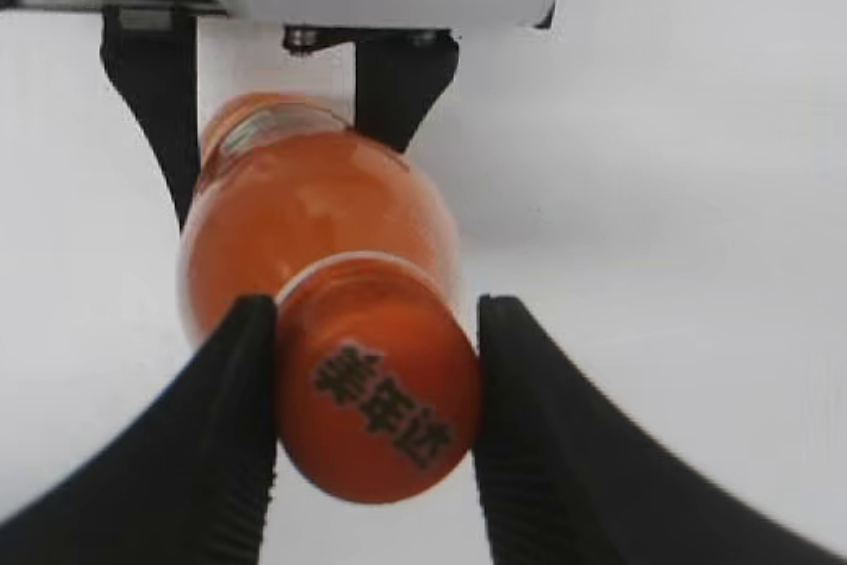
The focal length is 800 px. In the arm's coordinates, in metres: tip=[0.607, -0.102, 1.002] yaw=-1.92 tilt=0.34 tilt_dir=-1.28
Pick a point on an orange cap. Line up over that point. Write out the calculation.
Orange cap: at (381, 399)
Spot straight below the gripper: (379, 363)
Error right in the image ~ -0.004 m
Error up in the image ~ 0.003 m
Image right, in the arm's axes = (cos(yaw), sin(yaw)) = (cos(-1.92), sin(-1.92)) = (-0.342, -0.940)
Image up, in the arm's axes = (-sin(yaw), cos(yaw)) = (0.940, -0.342)
Move = error right * image right + error up * image up = -0.004 * (-0.342, -0.940) + 0.003 * (0.940, -0.342) = (0.004, 0.003) m
Goal = tip + move = (0.607, -0.102) + (0.004, 0.003) = (0.611, -0.099) m
Distance to move = sqrt(0.004**2 + 0.003**2) = 0.005 m
Lined up before moving (within 0.02 m)? 0.005 < 0.02, so yes
